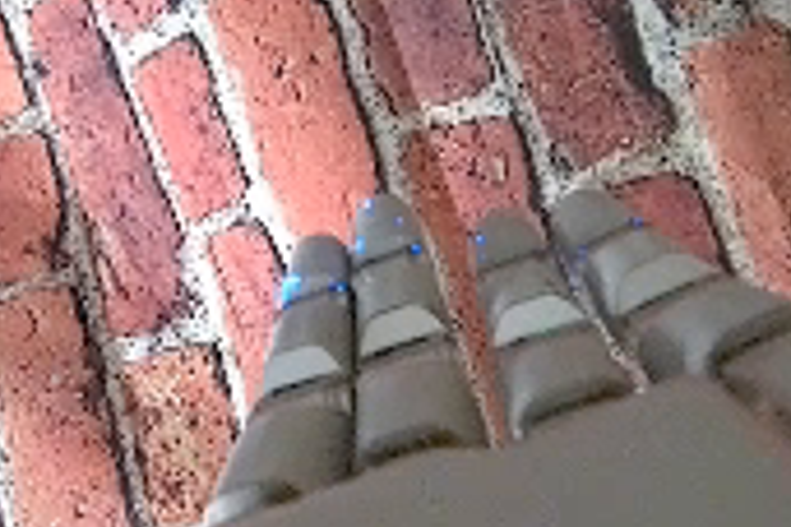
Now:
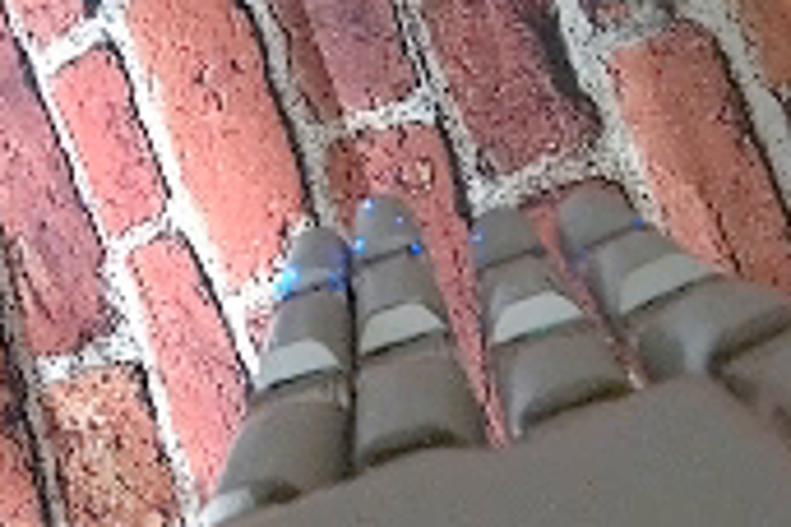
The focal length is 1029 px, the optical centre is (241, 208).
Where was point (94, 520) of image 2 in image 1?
[172, 493]
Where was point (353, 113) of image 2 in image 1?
[429, 107]
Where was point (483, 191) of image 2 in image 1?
[556, 185]
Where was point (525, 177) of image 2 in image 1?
[597, 172]
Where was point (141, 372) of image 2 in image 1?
[216, 353]
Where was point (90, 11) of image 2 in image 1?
[173, 5]
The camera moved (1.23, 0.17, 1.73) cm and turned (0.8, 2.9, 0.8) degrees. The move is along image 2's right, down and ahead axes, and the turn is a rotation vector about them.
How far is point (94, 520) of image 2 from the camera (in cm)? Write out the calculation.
Same point in image 1: (172, 493)
Lens distortion: small, but non-square pixels can throw off triangulation
Depth: about 52.4 cm
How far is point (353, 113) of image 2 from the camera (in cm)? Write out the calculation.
Same point in image 1: (429, 107)
Lens distortion: small, but non-square pixels can throw off triangulation
Depth: about 48.3 cm
